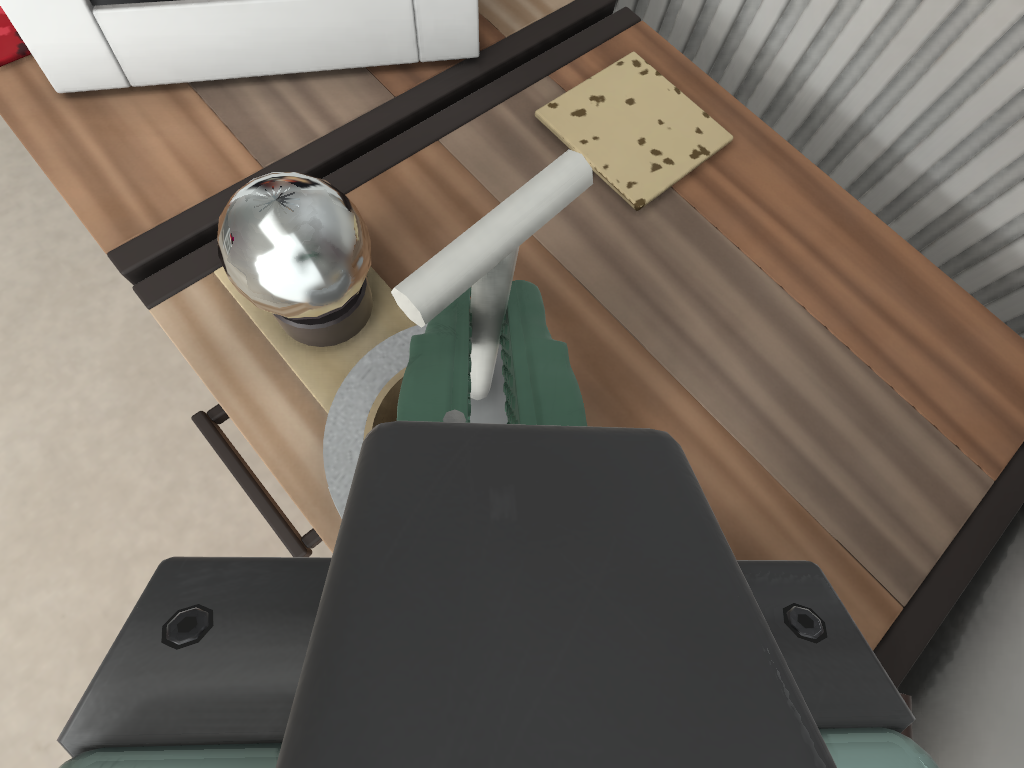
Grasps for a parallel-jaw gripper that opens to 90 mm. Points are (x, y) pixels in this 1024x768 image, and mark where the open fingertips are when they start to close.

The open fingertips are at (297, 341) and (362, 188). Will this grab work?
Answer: Yes

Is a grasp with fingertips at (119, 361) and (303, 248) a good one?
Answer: No

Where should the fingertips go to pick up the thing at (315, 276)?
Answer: [[204, 290], [389, 222]]

